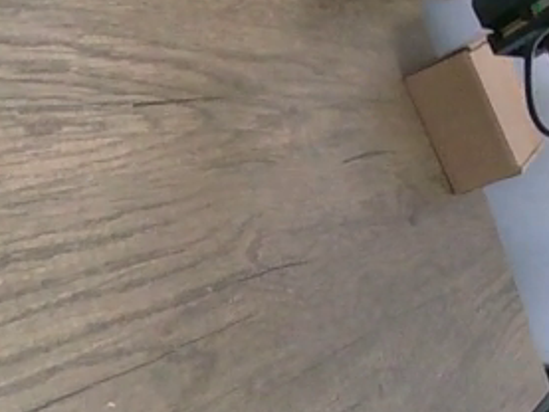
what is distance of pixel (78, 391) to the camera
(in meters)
Pixel (78, 391) sits about 0.32 m away.
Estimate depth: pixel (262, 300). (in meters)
Roughly 0.43 m.
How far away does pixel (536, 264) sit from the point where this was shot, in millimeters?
Pixel (536, 264) sits about 785 mm away.
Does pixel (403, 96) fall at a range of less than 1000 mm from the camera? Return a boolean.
True
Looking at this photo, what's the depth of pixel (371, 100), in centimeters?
It's 61 cm away.
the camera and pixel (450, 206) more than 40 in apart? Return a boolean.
False
